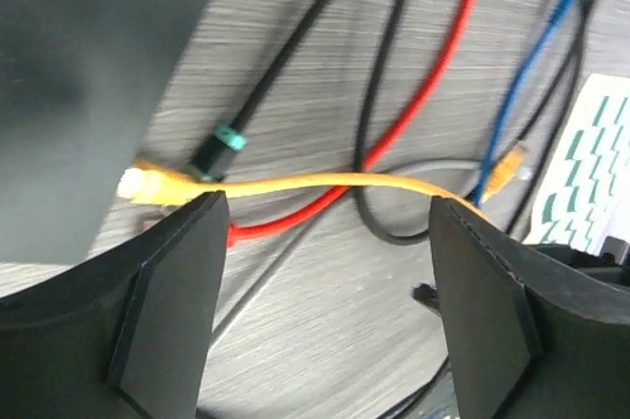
The forward offset of the yellow plug at (504, 169) from the gripper's fingertips along the approach axis is 18.0cm.
With the gripper as reference, the yellow plug at (504, 169) sits to the right.
